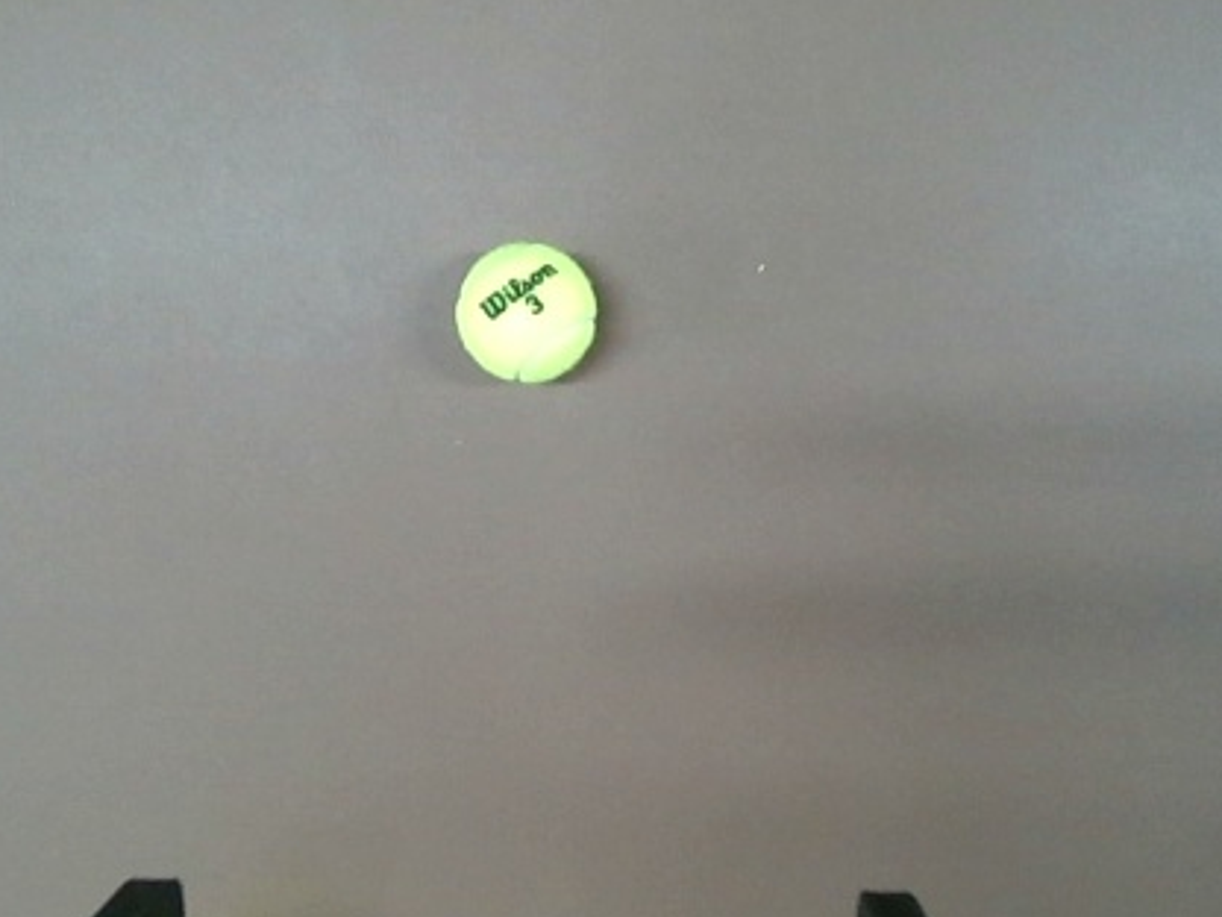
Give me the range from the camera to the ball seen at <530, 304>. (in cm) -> Maybe 53.8 cm.
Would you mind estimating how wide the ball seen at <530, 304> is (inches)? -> Best guess: 2.6 in.
